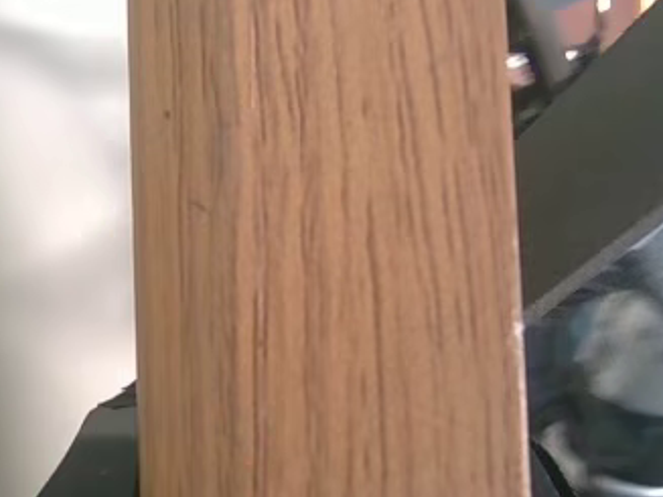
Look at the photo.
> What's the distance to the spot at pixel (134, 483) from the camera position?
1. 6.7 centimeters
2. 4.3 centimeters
1
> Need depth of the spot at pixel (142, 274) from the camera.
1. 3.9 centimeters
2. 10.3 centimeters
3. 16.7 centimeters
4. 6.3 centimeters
4
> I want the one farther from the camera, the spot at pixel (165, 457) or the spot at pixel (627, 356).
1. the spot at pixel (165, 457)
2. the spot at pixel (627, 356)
2
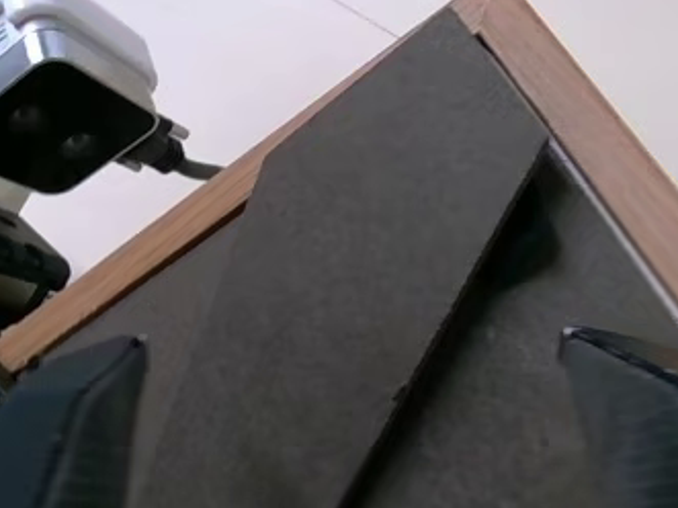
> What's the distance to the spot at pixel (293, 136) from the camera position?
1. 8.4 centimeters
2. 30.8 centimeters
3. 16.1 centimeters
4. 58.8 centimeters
3
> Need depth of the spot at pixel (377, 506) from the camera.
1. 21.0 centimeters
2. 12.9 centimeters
2
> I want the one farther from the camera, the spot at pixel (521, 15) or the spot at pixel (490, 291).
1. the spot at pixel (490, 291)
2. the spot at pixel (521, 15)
2
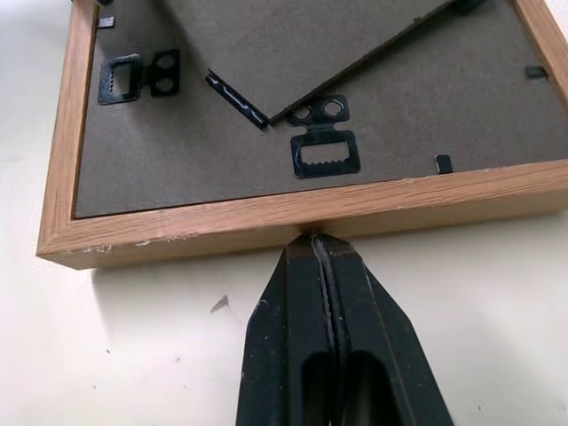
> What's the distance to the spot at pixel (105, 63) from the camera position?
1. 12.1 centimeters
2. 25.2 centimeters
1
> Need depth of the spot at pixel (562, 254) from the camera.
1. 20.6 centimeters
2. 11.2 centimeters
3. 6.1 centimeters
2
